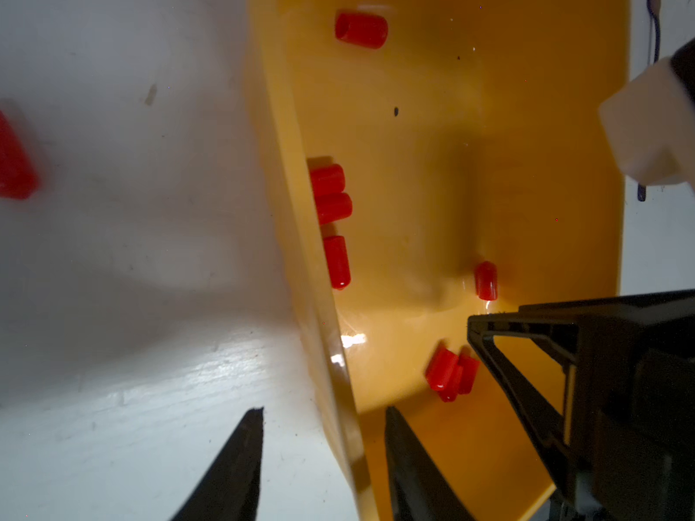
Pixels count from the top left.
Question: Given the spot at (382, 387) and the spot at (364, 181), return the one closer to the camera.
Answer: The spot at (364, 181)

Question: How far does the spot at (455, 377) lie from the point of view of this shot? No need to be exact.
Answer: 0.19 m

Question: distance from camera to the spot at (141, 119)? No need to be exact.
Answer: 0.10 m

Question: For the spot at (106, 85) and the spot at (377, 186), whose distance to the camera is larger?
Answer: The spot at (377, 186)

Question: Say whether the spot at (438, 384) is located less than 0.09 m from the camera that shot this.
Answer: No

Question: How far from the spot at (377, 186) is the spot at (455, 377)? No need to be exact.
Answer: 0.13 m

